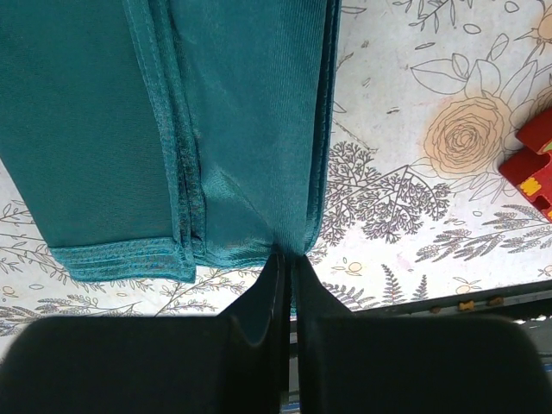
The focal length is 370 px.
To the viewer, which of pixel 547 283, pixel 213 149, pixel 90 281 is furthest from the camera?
pixel 547 283

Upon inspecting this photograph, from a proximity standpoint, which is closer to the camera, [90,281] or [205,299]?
[90,281]

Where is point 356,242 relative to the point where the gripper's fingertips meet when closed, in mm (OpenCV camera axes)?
(38, -1, 53)

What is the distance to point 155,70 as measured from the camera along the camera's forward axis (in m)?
0.141

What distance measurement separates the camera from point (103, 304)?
228mm

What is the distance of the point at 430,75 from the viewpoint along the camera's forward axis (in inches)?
6.01

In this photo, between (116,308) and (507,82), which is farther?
(116,308)

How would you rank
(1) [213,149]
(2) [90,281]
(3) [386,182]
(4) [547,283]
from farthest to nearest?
(4) [547,283] > (2) [90,281] > (3) [386,182] > (1) [213,149]

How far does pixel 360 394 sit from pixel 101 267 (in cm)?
19.2

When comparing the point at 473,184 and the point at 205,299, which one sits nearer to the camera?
the point at 473,184

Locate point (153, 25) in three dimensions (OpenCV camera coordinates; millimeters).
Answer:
(-43, -64, 134)

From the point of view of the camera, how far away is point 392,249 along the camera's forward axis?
205mm

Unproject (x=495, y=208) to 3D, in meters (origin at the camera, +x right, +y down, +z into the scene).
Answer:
(0.116, 0.001, 0.189)

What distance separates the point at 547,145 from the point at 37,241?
25.0 centimetres

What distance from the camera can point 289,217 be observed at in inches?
5.41

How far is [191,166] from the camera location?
162 mm

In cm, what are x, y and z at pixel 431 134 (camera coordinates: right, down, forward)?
(7.2, -3.4, 16.7)

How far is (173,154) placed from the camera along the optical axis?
15.9cm

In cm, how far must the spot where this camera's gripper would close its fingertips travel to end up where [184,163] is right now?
6.2

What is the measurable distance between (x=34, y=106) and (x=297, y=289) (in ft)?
0.429

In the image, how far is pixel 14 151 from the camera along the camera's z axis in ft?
0.537

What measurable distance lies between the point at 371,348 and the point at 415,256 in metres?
0.191

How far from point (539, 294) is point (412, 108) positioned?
0.536ft

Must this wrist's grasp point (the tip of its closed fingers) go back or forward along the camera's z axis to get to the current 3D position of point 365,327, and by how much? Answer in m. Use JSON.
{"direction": "back", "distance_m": 0.116}

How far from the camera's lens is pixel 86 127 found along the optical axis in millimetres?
156

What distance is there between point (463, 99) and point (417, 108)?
2.1cm

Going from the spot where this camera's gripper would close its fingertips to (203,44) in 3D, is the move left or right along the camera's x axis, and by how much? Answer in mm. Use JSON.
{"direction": "left", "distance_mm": 32}
